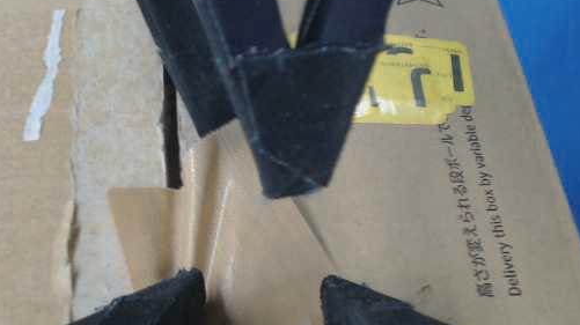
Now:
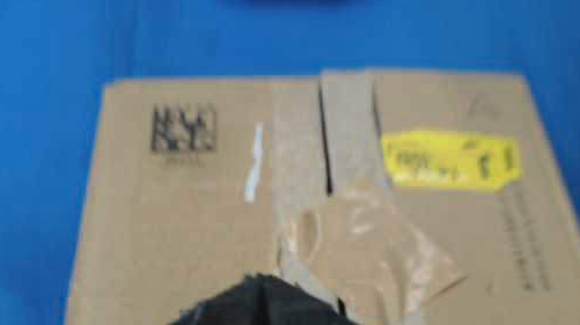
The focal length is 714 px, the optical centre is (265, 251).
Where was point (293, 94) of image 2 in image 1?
out of view
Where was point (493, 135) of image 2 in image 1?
[434, 38]
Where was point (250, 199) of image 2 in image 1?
[33, 138]
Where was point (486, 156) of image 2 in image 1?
[424, 68]
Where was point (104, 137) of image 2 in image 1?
out of view
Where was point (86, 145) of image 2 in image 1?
out of view
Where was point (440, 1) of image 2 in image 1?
out of view
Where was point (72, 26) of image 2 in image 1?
out of view
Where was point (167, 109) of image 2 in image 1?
out of view
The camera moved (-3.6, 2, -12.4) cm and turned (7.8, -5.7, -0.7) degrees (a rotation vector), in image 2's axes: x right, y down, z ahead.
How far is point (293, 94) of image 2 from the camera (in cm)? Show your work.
Same point in image 1: out of view, so can't triangulate
Depth ≈ 36.3 cm
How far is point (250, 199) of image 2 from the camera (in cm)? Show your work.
Same point in image 1: (33, 138)
Lens distortion: small
Without the rotation = (33, 138) rotated by (-7.8, 5.7, 0.7) degrees = (112, 236)
Disparity in x = 112 - 250 = -138 px
Pixels from centre = 112 - 265 = -153 px
Depth = (focal length · move right - pixels from centre · move ahead) / disparity = (714 · (-3.6) - (-153) · (-12.4)) / (-138) = (-2570.4 - 1897.2) / (-138) = -4467.6 / (-138) = 32.4 cm
